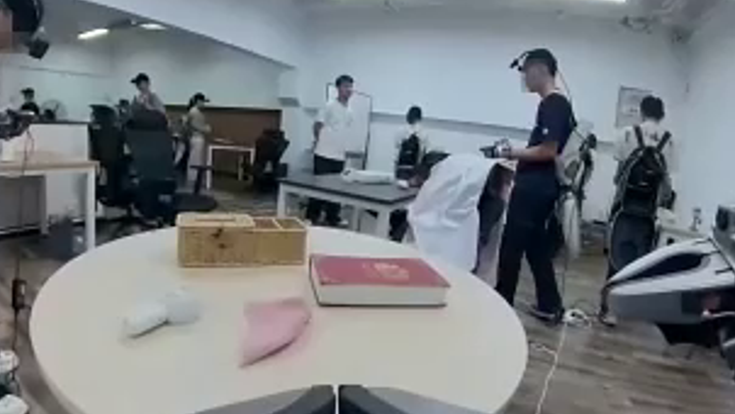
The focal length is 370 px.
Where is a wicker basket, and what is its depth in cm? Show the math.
Pixel: (215, 239)
Edge pixels: (178, 241), (305, 241)
Size in the image = 305 − 178 = 127 px
Real size ≈ 30.2 cm
Distance = focal length × real size ÷ size in the image = 370 × 30.2 ÷ 127 = 88.0 cm
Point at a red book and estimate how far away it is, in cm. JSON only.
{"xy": [344, 278], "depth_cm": 72.5}
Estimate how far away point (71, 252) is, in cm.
261.3
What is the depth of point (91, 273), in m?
0.711
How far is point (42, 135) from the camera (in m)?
2.673
